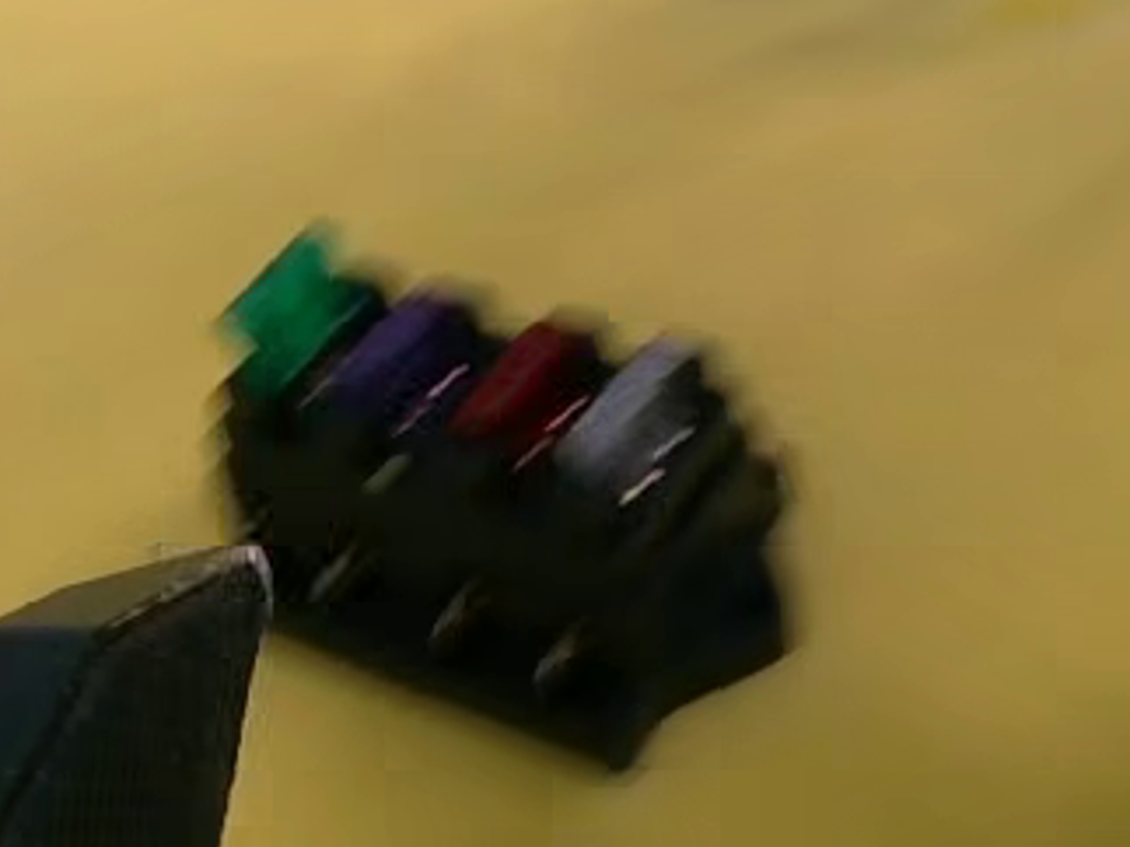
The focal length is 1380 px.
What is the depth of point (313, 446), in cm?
16.7
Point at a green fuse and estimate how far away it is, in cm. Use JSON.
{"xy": [295, 313], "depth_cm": 17.5}
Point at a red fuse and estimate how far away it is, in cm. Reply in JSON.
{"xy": [544, 369], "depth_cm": 16.5}
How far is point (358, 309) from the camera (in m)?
0.18
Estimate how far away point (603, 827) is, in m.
0.16
